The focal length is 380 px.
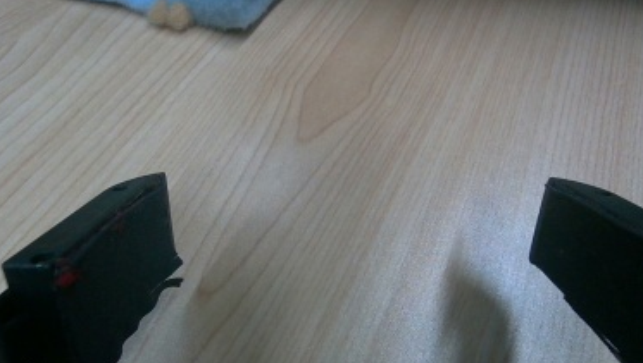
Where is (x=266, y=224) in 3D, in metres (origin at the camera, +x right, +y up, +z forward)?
(-0.017, -0.013, 0.116)

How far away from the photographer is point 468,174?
12.7cm

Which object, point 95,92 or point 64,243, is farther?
point 95,92

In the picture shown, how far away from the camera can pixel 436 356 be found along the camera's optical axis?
9.9 cm

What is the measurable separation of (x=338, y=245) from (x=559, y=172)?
8.1 cm

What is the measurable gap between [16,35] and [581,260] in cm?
21.4

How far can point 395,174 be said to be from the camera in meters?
0.126

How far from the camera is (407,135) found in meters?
0.134

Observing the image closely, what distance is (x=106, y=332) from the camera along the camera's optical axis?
0.067 metres

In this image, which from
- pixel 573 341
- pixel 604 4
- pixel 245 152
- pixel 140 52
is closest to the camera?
pixel 573 341

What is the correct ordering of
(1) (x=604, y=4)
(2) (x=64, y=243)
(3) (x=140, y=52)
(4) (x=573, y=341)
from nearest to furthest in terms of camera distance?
(2) (x=64, y=243) → (4) (x=573, y=341) → (3) (x=140, y=52) → (1) (x=604, y=4)

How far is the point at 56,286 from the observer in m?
0.056

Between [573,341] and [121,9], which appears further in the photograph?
[121,9]

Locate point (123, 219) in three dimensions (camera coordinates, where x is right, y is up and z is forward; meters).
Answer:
(-0.038, -0.007, 0.070)

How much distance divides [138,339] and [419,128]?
11.1 centimetres

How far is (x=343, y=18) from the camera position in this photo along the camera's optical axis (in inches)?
6.51

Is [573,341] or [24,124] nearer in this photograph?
[573,341]

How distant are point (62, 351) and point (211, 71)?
113 mm

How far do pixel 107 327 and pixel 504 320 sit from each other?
0.319 feet

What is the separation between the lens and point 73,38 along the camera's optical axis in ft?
0.511

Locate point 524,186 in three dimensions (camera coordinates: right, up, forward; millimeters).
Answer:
(68, -2, 125)

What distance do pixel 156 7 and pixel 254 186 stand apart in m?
0.096

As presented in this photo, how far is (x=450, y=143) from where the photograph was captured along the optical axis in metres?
0.133
